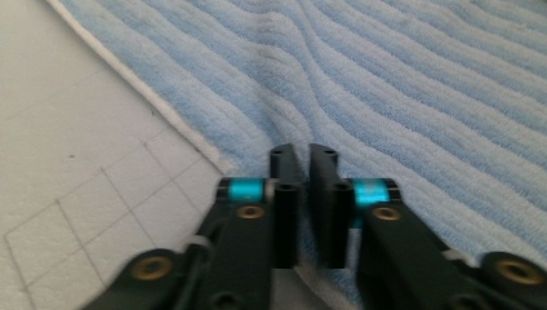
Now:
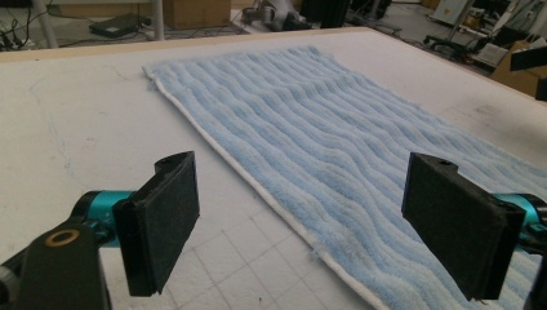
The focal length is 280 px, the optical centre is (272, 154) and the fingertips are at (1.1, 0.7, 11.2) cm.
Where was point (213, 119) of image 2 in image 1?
[103, 10]
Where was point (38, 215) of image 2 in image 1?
out of view
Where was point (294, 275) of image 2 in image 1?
[196, 217]
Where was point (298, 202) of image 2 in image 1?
[211, 116]
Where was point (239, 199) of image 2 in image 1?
[129, 121]
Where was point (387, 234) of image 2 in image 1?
[329, 143]
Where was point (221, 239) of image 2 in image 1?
[98, 181]
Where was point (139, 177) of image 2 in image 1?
out of view
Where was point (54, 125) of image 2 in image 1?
out of view
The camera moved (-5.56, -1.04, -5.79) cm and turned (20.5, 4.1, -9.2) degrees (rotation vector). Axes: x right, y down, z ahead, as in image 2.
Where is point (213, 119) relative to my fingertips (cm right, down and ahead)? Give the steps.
Same point in image 1: (103, 10)
Lens distortion: small
Corrected for the turn = (103, 10) rotated by (-20.5, -4.1, 9.2) degrees = (113, 94)
Disparity in x = 113 − 213 = -100 px
Pixels from centre = 113 − 272 = -159 px
Depth = (focal length × move right − pixels from centre × move ahead) ÷ disparity = (280 × (-5.56) − (-159) × (-5.79)) ÷ (-100) = (-1556.8 − 920.61) ÷ (-100) = -2477.41 ÷ (-100) = 24.8 cm
Right of the camera = (x − centre x) × depth ÷ focal length = (213 − 272) × 24.8 ÷ 280 = -5.2 cm
Down from the camera = (y − centre y) × depth ÷ focal length = (119 − 154) × 24.8 ÷ 280 = -3.1 cm
From the fingertips = (right, down, depth) − fingertips = (-5.2, -3.1, 24.8) − (1.1, 0.7, 11.2) = (-6.3, -3.8, 13.6) cm
Between the fingers? no
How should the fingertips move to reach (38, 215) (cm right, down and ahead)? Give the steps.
Same point in image 1: out of view, so can't triangulate
Depth by eye ≈ 14.9 cm
Right of the camera ≈ -12.6 cm
Down from the camera ≈ 3.3 cm
From the fingertips = (right, down, depth) − fingertips = (-12.6, 3.3, 14.9) − (1.1, 0.7, 11.2) = (-13.7, 2.6, 3.7) cm
Between the fingers? no
